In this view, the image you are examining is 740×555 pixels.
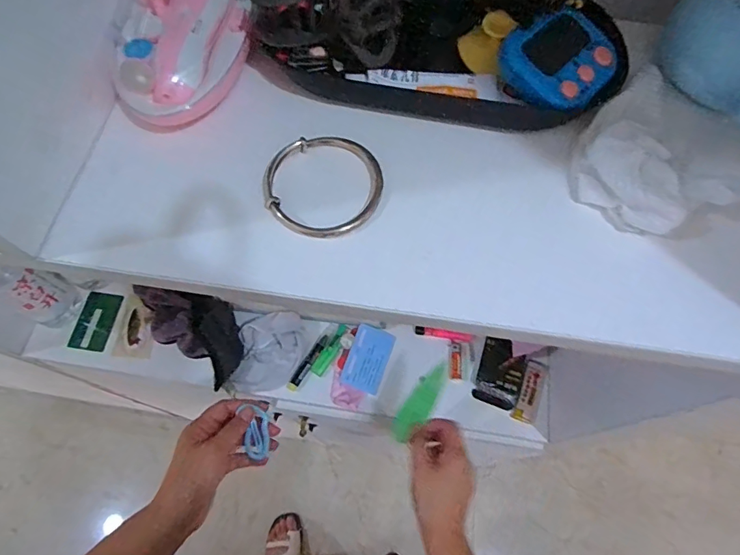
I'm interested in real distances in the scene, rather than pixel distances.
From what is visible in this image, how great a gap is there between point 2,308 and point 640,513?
1.541 m

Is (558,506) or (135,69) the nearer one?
(135,69)

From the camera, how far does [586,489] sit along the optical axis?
4.312 feet

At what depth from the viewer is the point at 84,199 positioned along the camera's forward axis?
27.8cm

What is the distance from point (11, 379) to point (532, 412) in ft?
4.384

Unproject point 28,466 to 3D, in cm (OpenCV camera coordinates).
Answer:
(-96.1, 53.0, 134.9)

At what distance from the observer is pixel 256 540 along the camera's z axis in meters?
1.295

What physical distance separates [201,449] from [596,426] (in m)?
1.224

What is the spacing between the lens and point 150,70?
0.276 meters

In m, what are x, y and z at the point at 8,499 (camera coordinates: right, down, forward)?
(-0.998, 0.610, 1.323)

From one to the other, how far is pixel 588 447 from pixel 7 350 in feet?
4.437

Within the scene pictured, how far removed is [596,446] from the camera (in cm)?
133.8

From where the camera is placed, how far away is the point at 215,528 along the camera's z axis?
1.285 meters

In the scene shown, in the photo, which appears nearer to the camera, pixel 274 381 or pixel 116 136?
pixel 116 136

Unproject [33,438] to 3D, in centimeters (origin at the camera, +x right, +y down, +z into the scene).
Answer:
(-95.8, 45.6, 136.0)

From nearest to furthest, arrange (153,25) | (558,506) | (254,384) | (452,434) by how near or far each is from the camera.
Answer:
(153,25), (452,434), (254,384), (558,506)

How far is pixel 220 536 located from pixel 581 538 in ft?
3.138

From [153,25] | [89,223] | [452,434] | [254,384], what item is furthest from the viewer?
[254,384]

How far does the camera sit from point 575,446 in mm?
1340

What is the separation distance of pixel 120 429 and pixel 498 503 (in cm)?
110.3

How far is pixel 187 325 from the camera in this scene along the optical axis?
0.663 m

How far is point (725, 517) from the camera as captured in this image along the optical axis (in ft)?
4.376

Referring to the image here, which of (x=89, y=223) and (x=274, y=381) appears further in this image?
(x=274, y=381)
